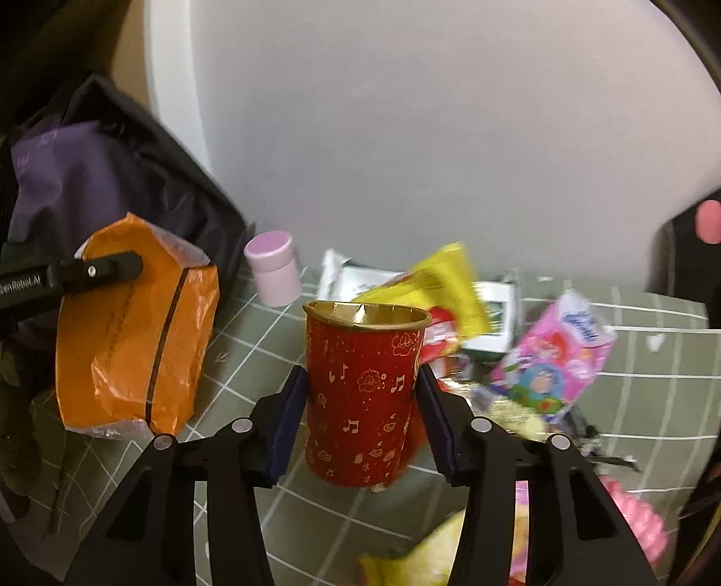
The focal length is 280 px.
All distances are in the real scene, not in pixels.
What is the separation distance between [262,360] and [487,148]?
0.908 feet

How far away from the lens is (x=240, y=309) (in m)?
0.310

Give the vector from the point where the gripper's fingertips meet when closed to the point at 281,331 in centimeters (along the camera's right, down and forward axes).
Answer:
(-8.3, -0.7, 14.9)

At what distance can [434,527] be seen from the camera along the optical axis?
0.133 meters

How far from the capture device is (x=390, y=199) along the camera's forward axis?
25.1 cm

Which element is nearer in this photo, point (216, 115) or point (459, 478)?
point (459, 478)

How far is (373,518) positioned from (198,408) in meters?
0.178

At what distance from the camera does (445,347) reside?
17.5 cm

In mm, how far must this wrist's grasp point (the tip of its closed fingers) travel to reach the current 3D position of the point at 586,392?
164

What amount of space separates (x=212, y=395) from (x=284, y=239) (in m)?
0.180

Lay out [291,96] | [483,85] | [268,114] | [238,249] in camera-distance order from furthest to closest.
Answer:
[238,249], [268,114], [291,96], [483,85]

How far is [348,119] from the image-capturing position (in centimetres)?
21.3

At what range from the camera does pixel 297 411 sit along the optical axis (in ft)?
0.316

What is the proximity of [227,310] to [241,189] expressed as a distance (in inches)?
6.17

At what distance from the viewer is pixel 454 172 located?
0.692 ft

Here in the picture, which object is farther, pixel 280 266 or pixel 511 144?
pixel 280 266

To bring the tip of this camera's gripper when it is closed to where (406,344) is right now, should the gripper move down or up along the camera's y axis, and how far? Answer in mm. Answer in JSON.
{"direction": "up", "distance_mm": 21}

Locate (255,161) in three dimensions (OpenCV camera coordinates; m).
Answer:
(-0.124, -0.167, 0.282)

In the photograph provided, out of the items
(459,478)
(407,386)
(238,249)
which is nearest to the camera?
(459,478)

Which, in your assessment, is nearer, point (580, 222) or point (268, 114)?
point (580, 222)

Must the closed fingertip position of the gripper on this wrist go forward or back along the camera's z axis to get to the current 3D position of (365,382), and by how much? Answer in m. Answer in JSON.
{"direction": "back", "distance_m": 0.028}

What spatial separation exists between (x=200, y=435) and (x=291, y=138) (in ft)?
0.975

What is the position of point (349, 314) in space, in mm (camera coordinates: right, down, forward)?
(-6, 6, 138)

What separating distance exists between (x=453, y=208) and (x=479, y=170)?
4.4 centimetres

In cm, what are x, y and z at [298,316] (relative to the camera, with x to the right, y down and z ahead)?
(-6.8, 1.4, 29.4)

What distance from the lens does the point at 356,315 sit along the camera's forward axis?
13.8 cm

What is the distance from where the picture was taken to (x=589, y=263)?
0.191 meters
